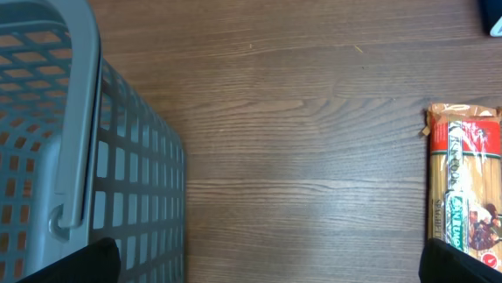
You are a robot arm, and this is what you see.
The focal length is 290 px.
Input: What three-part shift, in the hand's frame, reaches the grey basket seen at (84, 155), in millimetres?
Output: Left: 100 mm, up: 2 mm, forward: 70 mm
